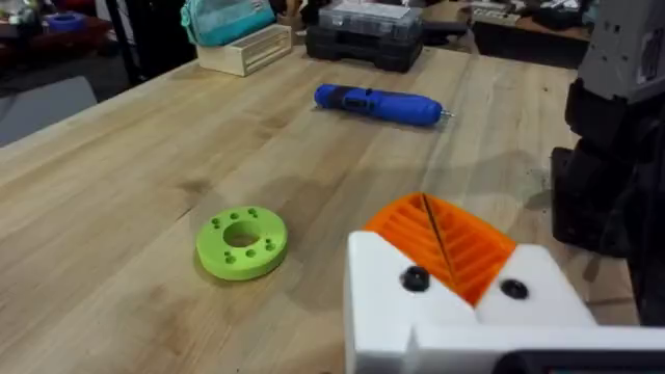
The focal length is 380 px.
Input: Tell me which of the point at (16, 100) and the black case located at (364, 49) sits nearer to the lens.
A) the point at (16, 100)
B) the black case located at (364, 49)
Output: B
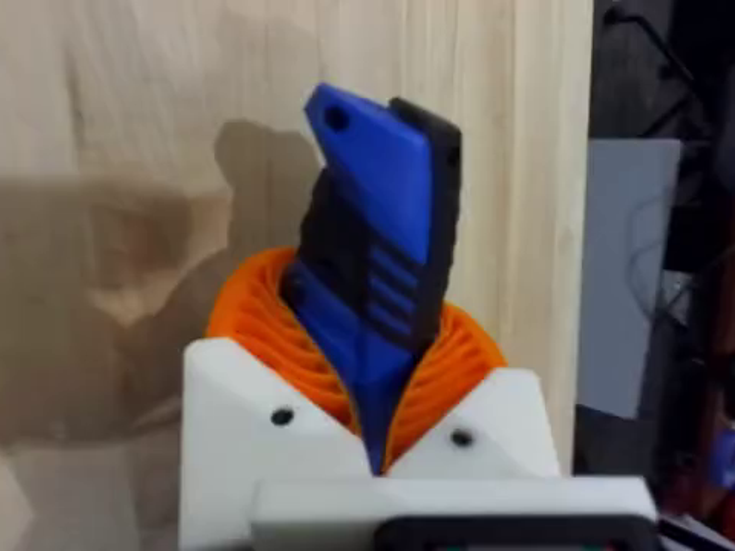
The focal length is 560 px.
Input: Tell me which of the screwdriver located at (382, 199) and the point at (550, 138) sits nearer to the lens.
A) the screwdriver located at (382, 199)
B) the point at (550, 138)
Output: A
